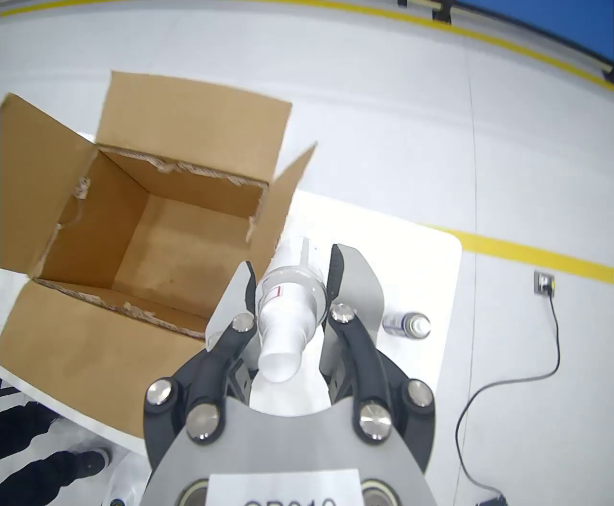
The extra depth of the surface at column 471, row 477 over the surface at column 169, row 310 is 415 mm.
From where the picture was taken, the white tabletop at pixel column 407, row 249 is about 481 mm away.
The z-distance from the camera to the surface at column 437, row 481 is 820 mm.
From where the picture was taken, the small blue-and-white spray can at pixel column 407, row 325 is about 363 mm away.
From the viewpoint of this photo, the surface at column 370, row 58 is 1400 mm away.
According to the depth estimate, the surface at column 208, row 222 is 479 mm from the camera.
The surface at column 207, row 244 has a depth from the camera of 468 mm.
